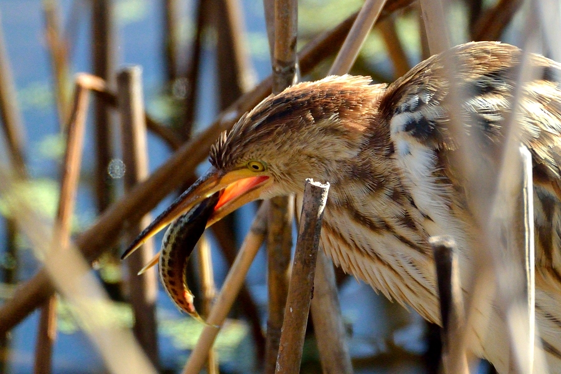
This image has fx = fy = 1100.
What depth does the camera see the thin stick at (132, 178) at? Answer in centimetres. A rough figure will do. Roughly 46 cm.
